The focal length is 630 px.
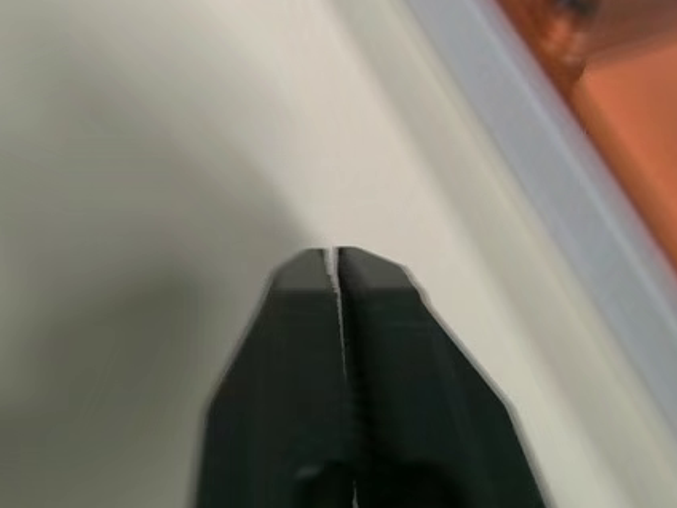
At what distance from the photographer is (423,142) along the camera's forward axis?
0.149 meters

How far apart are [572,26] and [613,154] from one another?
1.35 inches

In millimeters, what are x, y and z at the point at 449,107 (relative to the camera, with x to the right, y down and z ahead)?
(27, -36, 158)

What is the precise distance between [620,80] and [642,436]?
0.083 m

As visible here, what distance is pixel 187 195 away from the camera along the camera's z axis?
11.5 cm

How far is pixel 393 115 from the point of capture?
0.149 m

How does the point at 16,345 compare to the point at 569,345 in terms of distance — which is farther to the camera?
the point at 569,345

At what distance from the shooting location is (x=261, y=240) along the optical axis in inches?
4.66

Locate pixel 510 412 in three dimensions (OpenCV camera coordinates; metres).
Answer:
(0.018, 0.017, 0.069)

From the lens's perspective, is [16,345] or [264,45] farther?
[264,45]

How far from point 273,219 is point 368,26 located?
0.065m

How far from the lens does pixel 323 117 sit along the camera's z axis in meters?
0.139

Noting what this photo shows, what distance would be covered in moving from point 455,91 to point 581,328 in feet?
0.210

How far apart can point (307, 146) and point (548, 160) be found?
61 mm

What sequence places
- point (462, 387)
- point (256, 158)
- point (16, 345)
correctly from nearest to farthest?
1. point (462, 387)
2. point (16, 345)
3. point (256, 158)

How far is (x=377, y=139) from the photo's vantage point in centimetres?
14.4

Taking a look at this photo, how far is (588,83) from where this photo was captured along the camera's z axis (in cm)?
15.3

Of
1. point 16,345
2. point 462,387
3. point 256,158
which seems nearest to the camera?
point 462,387

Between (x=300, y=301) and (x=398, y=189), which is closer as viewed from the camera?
(x=300, y=301)

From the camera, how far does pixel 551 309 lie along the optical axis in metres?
0.146

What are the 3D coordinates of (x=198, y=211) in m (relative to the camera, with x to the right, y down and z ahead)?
(-0.026, -0.008, 0.115)

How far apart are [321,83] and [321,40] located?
0.044 ft

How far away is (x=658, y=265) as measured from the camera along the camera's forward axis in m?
0.150
